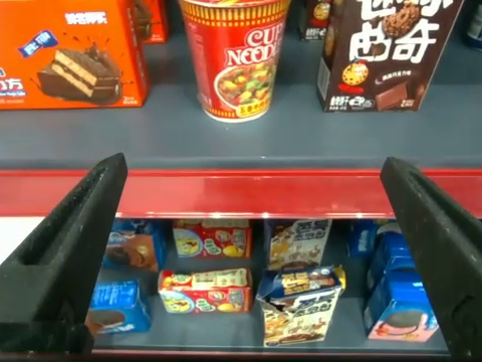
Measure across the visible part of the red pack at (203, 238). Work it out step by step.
Real size ~ 15.6 cm
Endpoints: (175, 238), (251, 238)
Size in pixels = 251 - 175 = 76 px
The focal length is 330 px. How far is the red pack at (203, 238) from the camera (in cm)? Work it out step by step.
Depth = focal length * real size / size in pixels = 330 * 15.6 / 76 = 67.7 cm
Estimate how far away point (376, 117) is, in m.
0.305
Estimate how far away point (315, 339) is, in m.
0.569
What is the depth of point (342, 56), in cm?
27.7
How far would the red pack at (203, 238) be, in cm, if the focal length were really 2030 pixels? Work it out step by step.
Depth = focal length * real size / size in pixels = 2030 * 15.6 / 76 = 416.7 cm
